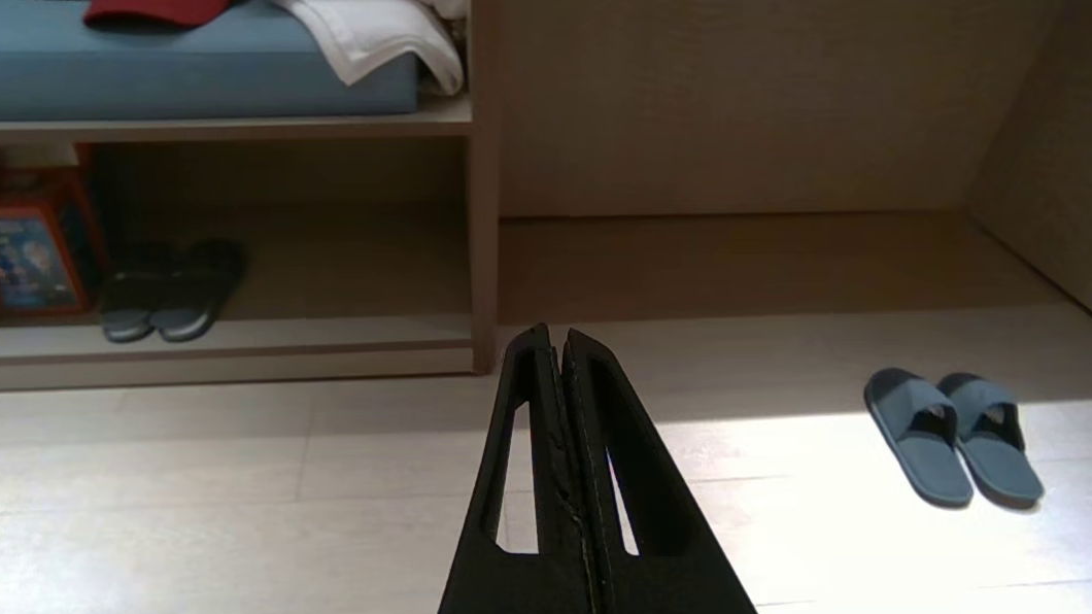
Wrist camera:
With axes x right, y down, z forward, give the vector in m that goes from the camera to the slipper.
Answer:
(0.615, 0.064, 1.000)
